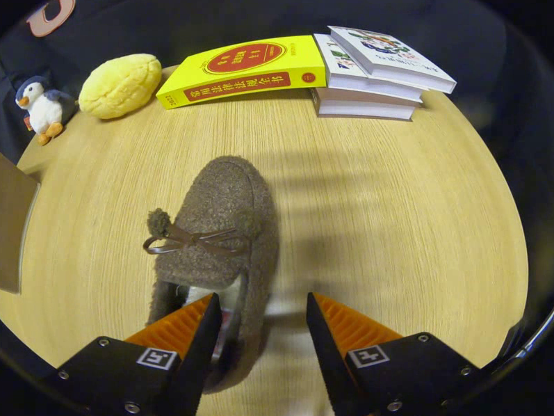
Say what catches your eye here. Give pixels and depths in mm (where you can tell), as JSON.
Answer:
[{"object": "brown fuzzy shoe", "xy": [223, 225], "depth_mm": 149}, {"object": "yellow plush bun", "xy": [121, 85], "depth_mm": 249}, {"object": "penguin toy", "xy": [42, 108]}, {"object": "wooden table", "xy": [397, 225], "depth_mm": 201}, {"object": "yellow book", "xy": [247, 71], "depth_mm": 251}]

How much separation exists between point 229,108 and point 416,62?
0.974 ft

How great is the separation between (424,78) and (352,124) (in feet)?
0.463

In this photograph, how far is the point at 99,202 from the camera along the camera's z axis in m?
0.240

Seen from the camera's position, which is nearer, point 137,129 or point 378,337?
point 378,337

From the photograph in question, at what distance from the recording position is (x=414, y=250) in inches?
7.46

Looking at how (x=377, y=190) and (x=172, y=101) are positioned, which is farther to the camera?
(x=172, y=101)

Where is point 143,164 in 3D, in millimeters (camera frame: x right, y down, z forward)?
(-175, -66, 260)

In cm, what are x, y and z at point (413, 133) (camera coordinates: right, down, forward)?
(18.3, -11.1, 24.9)

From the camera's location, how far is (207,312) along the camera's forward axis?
115 millimetres

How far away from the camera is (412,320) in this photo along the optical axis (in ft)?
0.533

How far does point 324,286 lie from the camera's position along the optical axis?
7.36 inches

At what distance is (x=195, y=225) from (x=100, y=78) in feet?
1.160

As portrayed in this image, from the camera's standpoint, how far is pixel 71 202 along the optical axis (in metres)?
0.243

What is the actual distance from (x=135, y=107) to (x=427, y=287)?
0.508 metres

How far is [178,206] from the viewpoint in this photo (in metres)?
0.230

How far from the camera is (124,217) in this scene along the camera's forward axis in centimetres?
22.9
